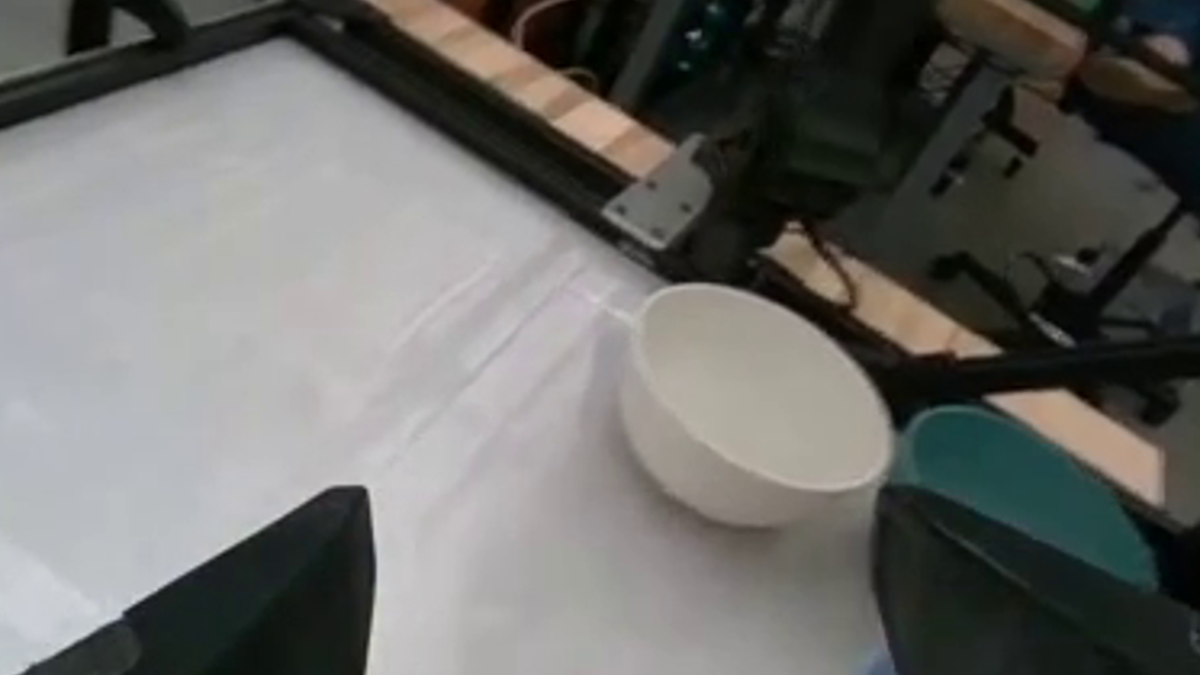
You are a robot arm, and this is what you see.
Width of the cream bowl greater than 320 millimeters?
no
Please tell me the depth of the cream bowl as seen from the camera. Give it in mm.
about 618 millimeters
